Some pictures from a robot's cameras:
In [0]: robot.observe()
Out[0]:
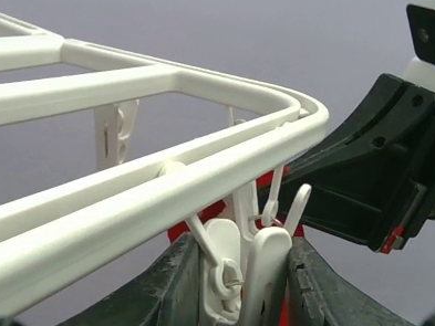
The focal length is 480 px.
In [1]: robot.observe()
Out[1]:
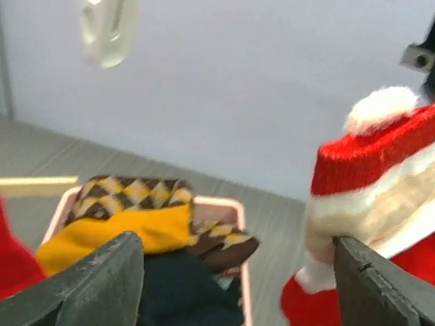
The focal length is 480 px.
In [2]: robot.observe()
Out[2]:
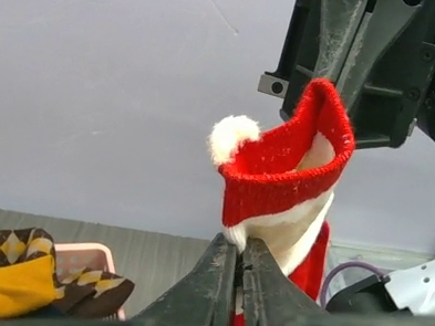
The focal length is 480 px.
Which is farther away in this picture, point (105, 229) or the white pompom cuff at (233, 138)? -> point (105, 229)
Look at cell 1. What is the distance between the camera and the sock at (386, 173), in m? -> 0.128
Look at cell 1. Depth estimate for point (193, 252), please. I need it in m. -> 0.485
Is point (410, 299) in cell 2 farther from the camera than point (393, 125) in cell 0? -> Yes.
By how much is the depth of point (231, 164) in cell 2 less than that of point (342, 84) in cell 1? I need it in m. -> 0.544
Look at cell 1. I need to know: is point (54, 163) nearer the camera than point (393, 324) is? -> No.
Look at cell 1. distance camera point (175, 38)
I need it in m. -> 0.717
